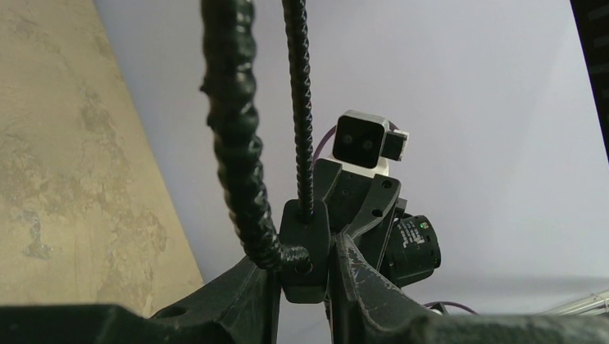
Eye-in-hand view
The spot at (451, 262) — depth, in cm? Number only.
76.4
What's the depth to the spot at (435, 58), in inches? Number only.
28.4
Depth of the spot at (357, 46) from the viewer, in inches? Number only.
28.7
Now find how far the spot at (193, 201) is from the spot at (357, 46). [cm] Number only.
47.9
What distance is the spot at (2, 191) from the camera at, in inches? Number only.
14.8
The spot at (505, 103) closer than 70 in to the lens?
Yes.
